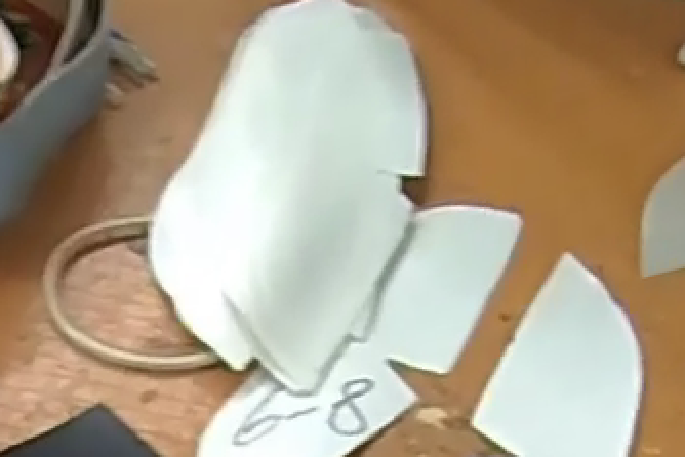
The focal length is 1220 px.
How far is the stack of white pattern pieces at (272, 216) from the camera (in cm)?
53.0
